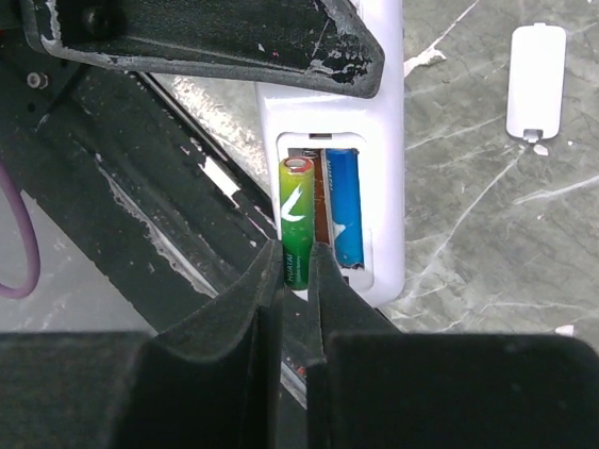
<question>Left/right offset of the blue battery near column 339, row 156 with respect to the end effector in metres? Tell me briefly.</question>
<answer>From here, 0.013 m right.</answer>
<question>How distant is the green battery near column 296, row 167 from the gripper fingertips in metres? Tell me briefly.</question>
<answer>0.032 m from the fingertips.</answer>
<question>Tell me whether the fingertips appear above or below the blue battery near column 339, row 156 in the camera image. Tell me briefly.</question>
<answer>In the camera image, the fingertips are below the blue battery near column 339, row 156.</answer>
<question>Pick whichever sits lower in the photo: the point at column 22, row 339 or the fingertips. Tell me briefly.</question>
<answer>The point at column 22, row 339 is lower in the photo.</answer>
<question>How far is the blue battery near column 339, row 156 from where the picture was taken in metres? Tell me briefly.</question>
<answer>I'd say 0.137 m.</answer>
